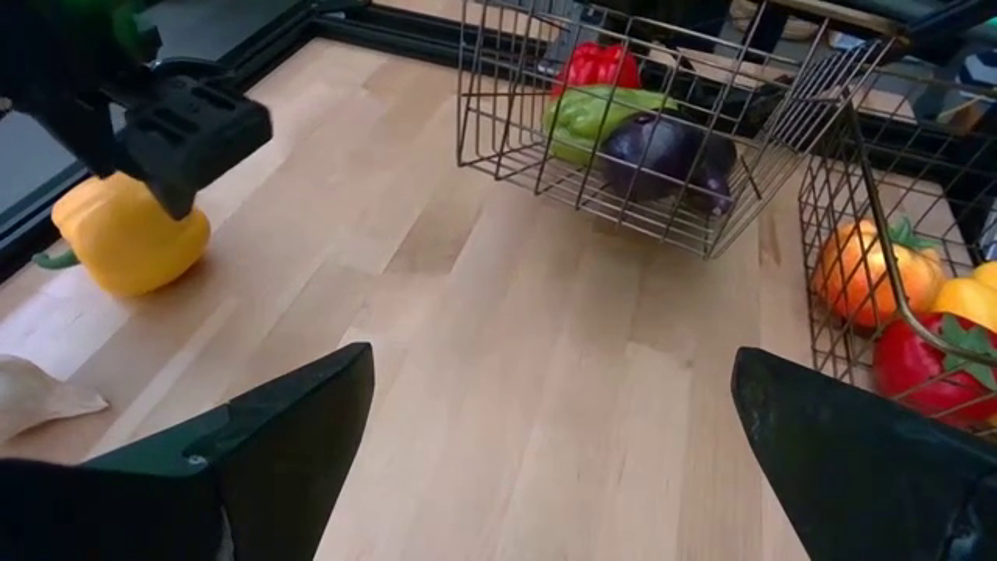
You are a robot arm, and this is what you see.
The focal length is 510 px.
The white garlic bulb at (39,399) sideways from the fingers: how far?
Left 26.4 centimeters
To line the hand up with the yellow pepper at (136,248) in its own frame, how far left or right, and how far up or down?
Left 24.0 centimeters and down 2.9 centimeters
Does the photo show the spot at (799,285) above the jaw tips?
Yes
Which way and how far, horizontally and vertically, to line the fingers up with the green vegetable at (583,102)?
Right 4.8 centimeters and up 5.6 centimeters
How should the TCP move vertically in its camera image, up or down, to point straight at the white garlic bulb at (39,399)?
Down
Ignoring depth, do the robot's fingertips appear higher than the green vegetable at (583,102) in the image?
No
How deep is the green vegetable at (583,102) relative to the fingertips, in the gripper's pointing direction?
About 29.9 centimeters
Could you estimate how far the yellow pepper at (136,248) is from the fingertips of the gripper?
About 31.6 centimeters
